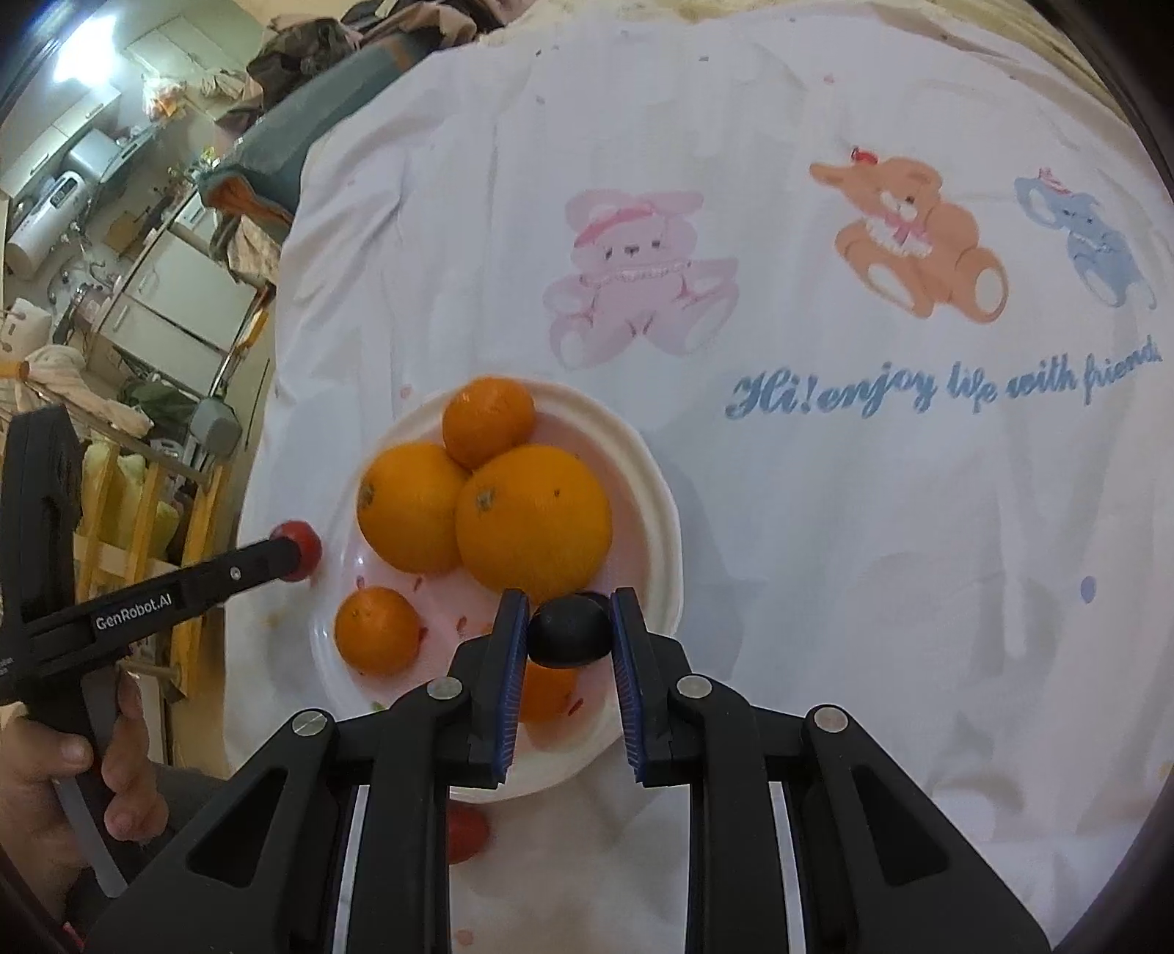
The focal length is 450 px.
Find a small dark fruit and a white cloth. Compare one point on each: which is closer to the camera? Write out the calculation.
Small dark fruit: pixel (569, 632), depth ≈ 11.1 cm
White cloth: pixel (844, 514), depth ≈ 14.5 cm
Comparison: 11.1 < 14.5
Answer: small dark fruit
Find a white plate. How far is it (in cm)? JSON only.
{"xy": [654, 514], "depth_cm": 17.0}
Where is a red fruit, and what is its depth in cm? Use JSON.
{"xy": [467, 837], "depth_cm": 15.3}
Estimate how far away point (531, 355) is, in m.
0.238
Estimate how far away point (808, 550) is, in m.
0.148
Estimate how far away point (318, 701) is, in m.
0.215
